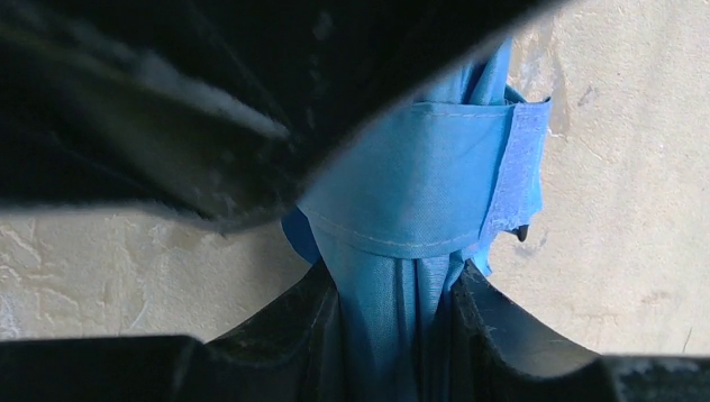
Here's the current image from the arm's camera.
How far from the camera would you say point (x=352, y=325) is (centimeters)? Tell me briefly.
=> The camera sees point (x=352, y=325) at a depth of 10.4 cm.
What is the distance between point (x=679, y=258) and point (x=352, y=325), measured point to point (centimeters)? Tell me briefly.
=> The actual distance between point (x=679, y=258) and point (x=352, y=325) is close to 23.6 cm.
Quick one: depth of point (x=290, y=323) (centimeters)? Tell me briefly.
=> Point (x=290, y=323) is at a depth of 9.4 cm.
